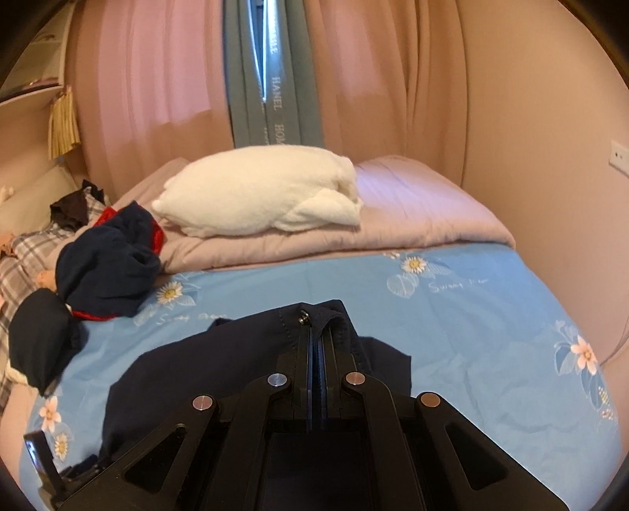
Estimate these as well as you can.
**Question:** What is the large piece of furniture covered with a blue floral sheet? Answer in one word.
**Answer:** Bed

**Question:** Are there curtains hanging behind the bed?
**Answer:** Yes, there are curtains hanging behind the bed.

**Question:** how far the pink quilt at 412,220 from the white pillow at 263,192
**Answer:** 378mm

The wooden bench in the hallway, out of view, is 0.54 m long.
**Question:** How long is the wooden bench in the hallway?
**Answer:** 0.54 m

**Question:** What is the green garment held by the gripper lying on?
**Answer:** The garment is dark navy or black, not green; it lies on the bed.

